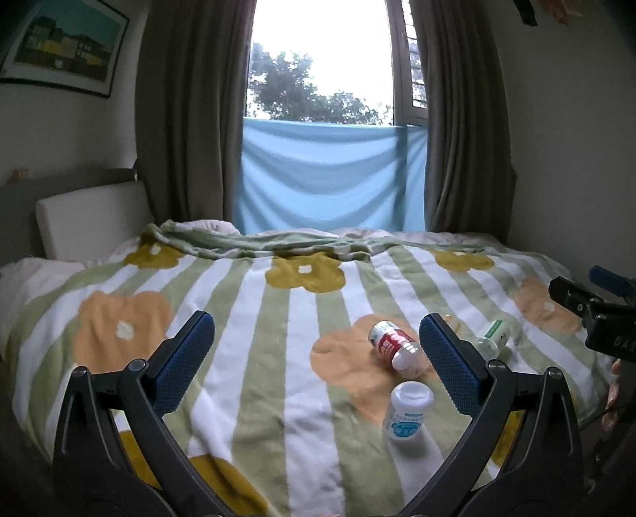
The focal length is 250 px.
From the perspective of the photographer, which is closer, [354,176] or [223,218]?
[223,218]

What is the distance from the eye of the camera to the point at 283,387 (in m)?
0.35

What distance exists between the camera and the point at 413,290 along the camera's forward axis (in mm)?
630

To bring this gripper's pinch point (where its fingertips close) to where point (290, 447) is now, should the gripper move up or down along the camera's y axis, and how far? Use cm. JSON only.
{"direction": "down", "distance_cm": 22.3}

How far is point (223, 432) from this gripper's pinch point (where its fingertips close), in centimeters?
27.0

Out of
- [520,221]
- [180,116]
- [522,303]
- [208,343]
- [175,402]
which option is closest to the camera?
[175,402]

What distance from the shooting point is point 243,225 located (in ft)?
4.04

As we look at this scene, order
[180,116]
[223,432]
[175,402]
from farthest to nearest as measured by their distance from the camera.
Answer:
[180,116], [223,432], [175,402]

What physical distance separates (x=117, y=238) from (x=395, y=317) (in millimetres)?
970

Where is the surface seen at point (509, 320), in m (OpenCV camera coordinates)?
(0.482, 0.180, 0.455)

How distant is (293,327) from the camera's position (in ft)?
1.65

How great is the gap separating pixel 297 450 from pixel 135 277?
570 millimetres

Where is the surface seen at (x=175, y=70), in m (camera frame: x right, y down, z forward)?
(-0.696, -0.874, 0.809)

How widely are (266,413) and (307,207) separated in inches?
41.16

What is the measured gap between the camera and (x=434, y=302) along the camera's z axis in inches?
22.77

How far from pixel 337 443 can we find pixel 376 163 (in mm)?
1256

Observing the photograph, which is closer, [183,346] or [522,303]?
[183,346]

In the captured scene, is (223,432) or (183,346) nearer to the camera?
(183,346)

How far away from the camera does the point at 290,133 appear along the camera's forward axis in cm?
113.2

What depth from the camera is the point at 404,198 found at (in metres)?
1.30

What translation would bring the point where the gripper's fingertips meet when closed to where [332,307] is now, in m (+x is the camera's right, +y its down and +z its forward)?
(0.037, 0.107, 0.447)

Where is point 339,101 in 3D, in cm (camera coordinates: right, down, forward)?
(12.4, -80.5, 116.7)

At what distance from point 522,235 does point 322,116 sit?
1262mm

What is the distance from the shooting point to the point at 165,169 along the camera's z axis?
951 millimetres

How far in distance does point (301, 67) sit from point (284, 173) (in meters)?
0.64

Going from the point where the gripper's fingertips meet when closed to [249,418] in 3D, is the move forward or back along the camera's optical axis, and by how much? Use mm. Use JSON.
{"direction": "forward", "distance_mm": 146}

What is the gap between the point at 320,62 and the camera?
108.5cm
